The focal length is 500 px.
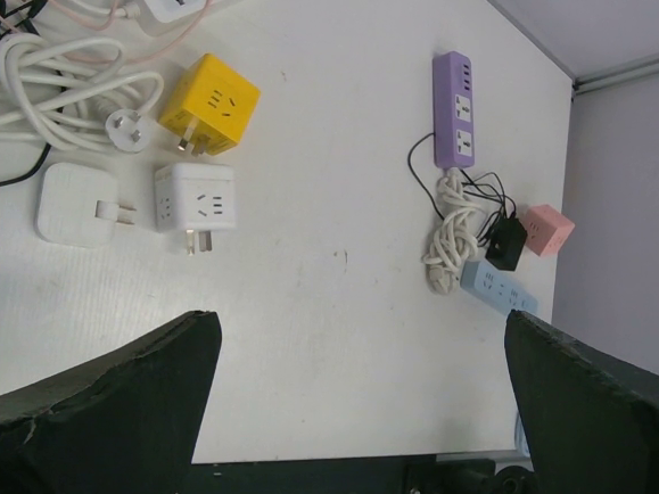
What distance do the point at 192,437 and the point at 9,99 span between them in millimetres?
337

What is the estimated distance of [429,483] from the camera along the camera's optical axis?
1.809ft

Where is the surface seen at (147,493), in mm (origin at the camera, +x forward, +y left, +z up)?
(104, 39, -51)

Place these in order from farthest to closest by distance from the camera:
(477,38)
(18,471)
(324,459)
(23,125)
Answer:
(477,38) → (324,459) → (23,125) → (18,471)

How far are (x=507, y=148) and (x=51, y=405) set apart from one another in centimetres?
73.0

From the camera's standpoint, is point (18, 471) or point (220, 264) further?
point (220, 264)

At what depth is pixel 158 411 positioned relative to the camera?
0.109 meters

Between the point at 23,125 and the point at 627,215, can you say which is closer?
the point at 23,125

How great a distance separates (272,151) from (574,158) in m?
0.610

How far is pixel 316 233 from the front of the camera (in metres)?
0.539

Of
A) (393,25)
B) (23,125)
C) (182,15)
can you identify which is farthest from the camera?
(393,25)

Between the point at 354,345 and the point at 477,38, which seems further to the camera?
the point at 477,38

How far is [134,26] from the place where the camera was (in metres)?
0.422

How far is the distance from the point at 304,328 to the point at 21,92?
31.4cm

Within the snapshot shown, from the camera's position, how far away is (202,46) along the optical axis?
0.457 metres

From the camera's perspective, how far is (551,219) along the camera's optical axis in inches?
27.14

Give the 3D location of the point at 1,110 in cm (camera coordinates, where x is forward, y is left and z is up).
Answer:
(36.4, 23.4, 9.6)

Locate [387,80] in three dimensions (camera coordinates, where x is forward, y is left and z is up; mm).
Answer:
(608, -64, 204)

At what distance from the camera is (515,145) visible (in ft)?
2.410

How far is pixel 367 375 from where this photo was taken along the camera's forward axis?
54.3 cm

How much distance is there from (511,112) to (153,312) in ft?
1.939

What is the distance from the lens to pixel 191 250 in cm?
44.3

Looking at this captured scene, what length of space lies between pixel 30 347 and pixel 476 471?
474 mm
